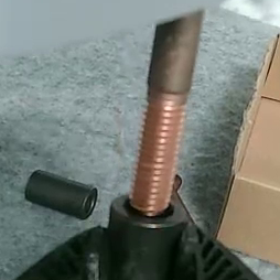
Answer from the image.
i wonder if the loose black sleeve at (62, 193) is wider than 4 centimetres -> No.
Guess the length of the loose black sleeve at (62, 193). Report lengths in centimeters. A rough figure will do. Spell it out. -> Four centimetres.
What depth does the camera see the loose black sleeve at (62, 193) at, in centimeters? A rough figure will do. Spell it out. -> Twenty-five centimetres.
